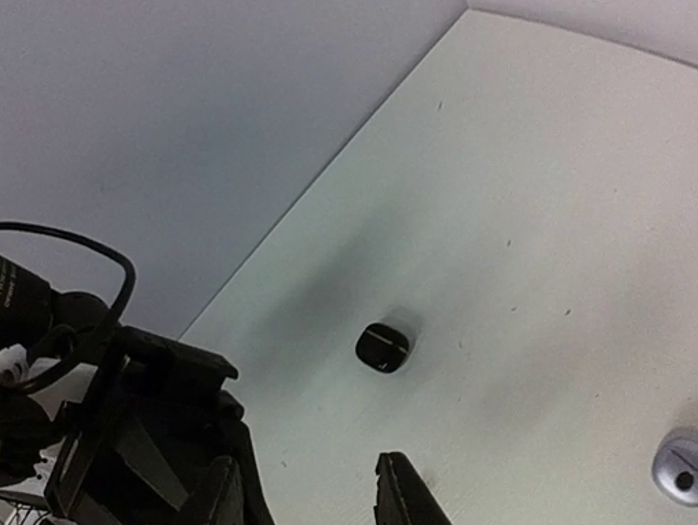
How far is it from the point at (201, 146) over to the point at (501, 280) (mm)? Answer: 371 mm
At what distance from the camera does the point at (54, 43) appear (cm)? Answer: 37.1 cm
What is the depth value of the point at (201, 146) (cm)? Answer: 53.3 cm
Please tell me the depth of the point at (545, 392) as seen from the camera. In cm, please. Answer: 39.0 cm
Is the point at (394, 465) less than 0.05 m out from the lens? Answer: no
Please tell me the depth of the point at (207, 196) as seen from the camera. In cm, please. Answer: 56.9 cm
